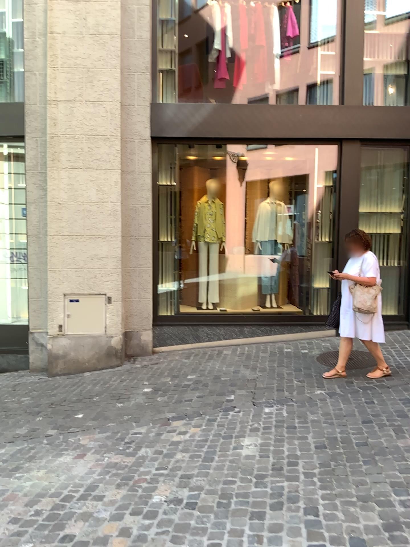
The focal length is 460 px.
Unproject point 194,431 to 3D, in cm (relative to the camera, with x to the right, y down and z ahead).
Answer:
(-10, 133, 380)

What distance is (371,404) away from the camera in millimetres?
4129

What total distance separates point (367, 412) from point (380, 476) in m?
1.13

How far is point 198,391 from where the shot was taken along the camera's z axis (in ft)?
16.0

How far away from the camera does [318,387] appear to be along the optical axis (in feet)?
15.5

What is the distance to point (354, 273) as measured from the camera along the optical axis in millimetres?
4684

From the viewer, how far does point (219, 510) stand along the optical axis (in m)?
2.59

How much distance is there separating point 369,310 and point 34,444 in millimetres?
3455

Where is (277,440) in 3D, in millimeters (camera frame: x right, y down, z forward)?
(547, 1283, 3482)

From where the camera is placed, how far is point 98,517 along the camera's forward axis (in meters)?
2.66

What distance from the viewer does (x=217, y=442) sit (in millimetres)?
3539

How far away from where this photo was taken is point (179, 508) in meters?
2.66

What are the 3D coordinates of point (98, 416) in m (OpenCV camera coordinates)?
(-1.04, 1.40, 4.42)

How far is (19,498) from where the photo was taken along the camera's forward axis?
117 inches
